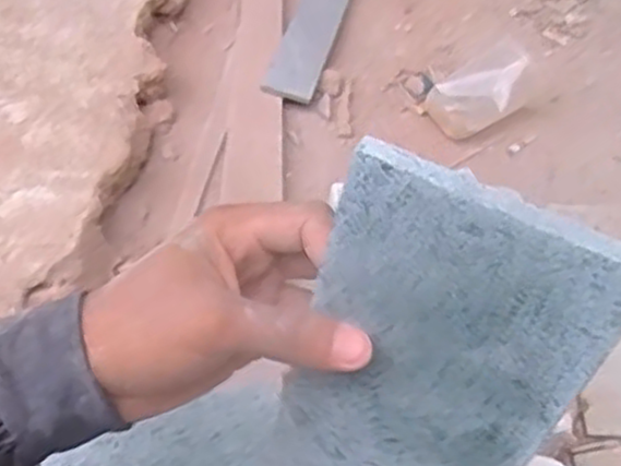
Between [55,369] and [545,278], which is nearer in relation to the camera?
[545,278]

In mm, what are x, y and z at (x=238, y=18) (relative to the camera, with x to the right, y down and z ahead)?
(-97, -289, 1089)

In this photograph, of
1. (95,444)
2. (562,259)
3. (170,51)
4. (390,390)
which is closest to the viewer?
(562,259)

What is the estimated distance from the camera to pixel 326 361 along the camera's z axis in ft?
1.003

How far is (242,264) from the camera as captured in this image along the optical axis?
1.070ft

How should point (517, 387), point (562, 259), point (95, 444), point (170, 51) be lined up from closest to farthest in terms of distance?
point (562, 259)
point (517, 387)
point (95, 444)
point (170, 51)

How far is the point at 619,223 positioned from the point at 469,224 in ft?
2.461

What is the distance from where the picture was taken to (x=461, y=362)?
0.978 feet

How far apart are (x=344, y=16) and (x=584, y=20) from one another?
0.333 meters

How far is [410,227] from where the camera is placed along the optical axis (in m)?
0.270

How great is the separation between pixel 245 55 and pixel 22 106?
0.301 meters

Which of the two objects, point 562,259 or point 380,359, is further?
point 380,359

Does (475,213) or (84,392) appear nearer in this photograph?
(475,213)

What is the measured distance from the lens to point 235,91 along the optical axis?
38.93 inches

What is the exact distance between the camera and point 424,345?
30.2 centimetres

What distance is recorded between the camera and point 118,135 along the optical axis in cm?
84.2

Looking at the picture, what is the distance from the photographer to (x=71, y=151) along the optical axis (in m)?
0.828

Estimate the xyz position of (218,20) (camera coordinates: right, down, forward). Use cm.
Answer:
(-12.3, -28.4, 108.2)

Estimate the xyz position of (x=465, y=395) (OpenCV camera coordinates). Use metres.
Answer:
(0.058, 0.061, 0.308)

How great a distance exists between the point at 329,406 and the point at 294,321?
59 millimetres

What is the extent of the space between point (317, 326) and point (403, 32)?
0.864m

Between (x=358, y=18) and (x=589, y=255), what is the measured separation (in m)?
0.912

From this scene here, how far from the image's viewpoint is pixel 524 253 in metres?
0.256
